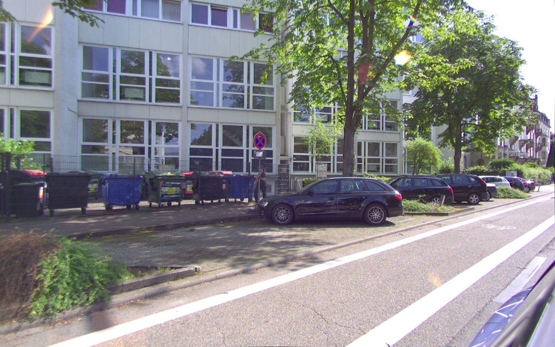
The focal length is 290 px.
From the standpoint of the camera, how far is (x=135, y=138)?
20.3 metres

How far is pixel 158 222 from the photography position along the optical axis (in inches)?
343

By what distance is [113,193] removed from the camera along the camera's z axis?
10.0 metres

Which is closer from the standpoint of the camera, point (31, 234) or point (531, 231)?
point (31, 234)

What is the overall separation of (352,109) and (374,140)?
1466cm

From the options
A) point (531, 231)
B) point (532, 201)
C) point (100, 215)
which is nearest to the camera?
point (531, 231)

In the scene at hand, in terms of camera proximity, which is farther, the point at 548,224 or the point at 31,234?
the point at 548,224

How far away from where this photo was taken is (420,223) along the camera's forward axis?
8.68m

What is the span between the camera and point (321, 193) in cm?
865

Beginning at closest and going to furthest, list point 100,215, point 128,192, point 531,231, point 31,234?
1. point 31,234
2. point 531,231
3. point 100,215
4. point 128,192

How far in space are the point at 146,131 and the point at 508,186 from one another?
23.8 meters

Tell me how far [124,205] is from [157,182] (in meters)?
1.40

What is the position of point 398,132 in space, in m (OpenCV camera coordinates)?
(11.15, -3.23, 25.70)

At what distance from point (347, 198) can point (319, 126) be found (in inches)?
562

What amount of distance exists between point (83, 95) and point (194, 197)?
29.2 ft

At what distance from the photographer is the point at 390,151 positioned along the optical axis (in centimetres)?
2757

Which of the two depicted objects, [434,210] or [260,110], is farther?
[260,110]

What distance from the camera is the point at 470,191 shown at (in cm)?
1478

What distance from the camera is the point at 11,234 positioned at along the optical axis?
6.82 metres

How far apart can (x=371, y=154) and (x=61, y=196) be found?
87.4 feet

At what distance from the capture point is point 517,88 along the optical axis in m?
16.3

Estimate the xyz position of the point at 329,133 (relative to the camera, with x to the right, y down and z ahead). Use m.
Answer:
(3.90, -2.50, 20.20)

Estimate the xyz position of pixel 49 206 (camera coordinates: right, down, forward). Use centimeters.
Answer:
(-689, 106, 883)
